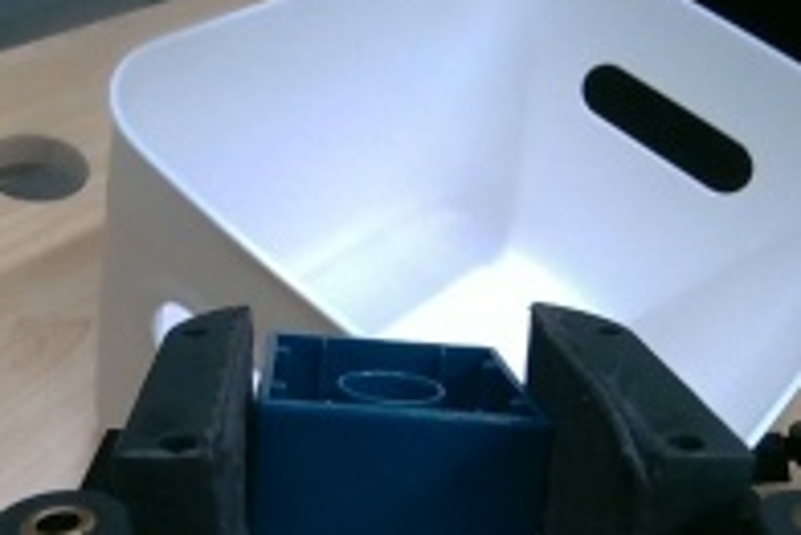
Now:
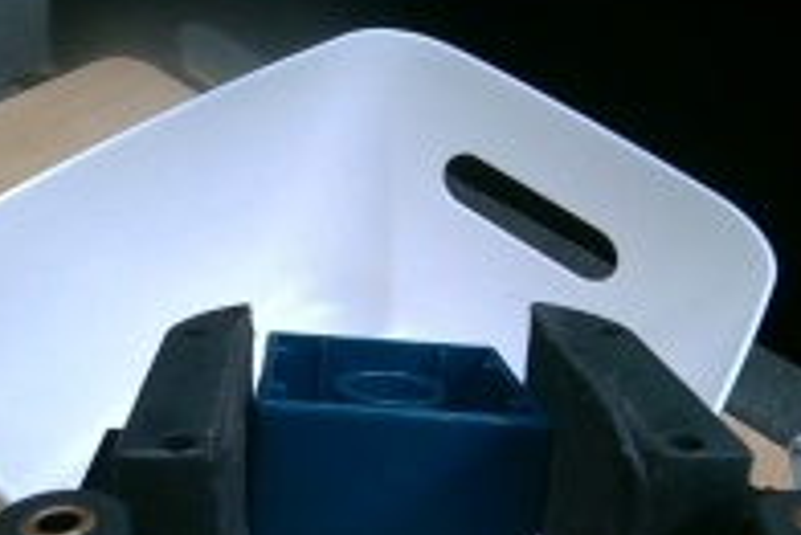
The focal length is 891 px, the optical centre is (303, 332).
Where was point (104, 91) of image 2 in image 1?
[230, 4]
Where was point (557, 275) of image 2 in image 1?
[688, 188]
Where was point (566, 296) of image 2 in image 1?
[693, 209]
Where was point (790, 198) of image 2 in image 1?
out of view
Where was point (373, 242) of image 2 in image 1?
[503, 152]
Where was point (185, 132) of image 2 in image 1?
[364, 0]
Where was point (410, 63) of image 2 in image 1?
out of view
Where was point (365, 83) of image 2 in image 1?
out of view
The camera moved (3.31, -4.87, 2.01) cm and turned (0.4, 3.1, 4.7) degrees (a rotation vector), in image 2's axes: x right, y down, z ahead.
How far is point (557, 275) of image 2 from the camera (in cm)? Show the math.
In image 1: (688, 188)
Lens distortion: small
Without the rotation = (688, 188) rotated by (-0.4, -3.1, -4.7) degrees = (619, 169)
Disparity in y = 169 - 275 = -106 px
Pixels from centre = 169 - 332 = -163 px
Depth = (focal length * move down - pixels from centre * move ahead) / disparity = (891 * (-4.87) - (-163) * 2.01) / (-106) = (-4339.17 - (-327.63)) / (-106) = -4011.54 / (-106) = 37.8 cm
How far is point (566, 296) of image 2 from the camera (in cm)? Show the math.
In image 1: (693, 209)
Lens distortion: small
Without the rotation = (693, 209) rotated by (-0.4, -3.1, -4.7) degrees = (626, 189)
Disparity in y = 189 - 296 = -107 px
Pixels from centre = 189 - 332 = -143 px
Depth = (focal length * move down - pixels from centre * move ahead) / disparity = (891 * (-4.87) - (-143) * 2.01) / (-107) = (-4339.17 - (-287.43)) / (-107) = -4051.74 / (-107) = 37.9 cm
